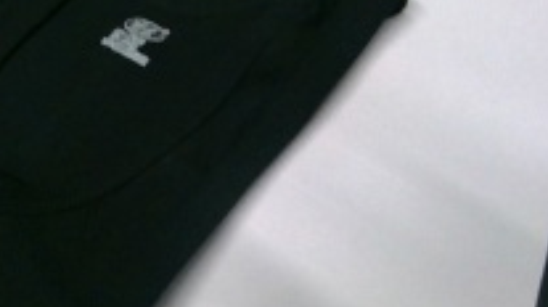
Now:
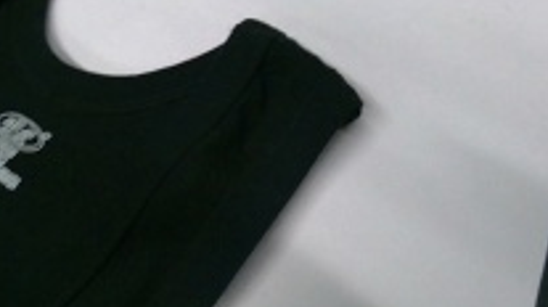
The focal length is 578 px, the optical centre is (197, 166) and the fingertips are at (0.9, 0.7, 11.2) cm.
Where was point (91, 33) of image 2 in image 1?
out of view
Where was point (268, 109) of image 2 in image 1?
[337, 7]
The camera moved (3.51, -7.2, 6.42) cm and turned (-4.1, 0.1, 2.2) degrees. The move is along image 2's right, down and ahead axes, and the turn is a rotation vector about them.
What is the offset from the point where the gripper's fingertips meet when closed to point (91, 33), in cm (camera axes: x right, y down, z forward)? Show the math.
Match in image 1: out of view, so can't triangulate
Estimated depth ≈ 22.2 cm
Right of the camera = (x - centre x) · depth / focal length = (91 - 197) · 22.2 / 578 = -4.1 cm
Down from the camera = (y - centre y) · depth / focal length = (33 - 166) · 22.2 / 578 = -5.1 cm
From the fingertips = (right, down, depth) - fingertips = (-4.1, -5.1, 22.2) - (0.9, 0.7, 11.2) = (-5.0, -5.8, 11.0) cm
Between the fingers? no
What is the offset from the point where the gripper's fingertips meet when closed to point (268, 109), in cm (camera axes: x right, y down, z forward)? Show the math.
Match in image 1: (337, 7)
Lens distortion: small
Without the rotation = (337, 7) rotated by (4.1, -0.1, -2.2) degrees = (332, -44)
Shift in y = -44 - 109 = -153 px
Pixels from centre = -44 - 166 = -210 px
Depth = (focal length · move down - pixels from centre · move ahead) / shift = (578 · (-7.2) - (-210) · 6.42) / (-153) = (-4161.6 - (-1348.2)) / (-153) = -2813.4 / (-153) = 18.4 cm
Right of the camera = (x - centre x) · depth / focal length = (268 - 197) · 18.4 / 578 = 2.3 cm
Down from the camera = (y - centre y) · depth / focal length = (109 - 166) · 18.4 / 578 = -1.8 cm
From the fingertips = (right, down, depth) - fingertips = (2.3, -1.8, 18.4) - (0.9, 0.7, 11.2) = (1.4, -2.5, 7.2) cm
Between the fingers? no
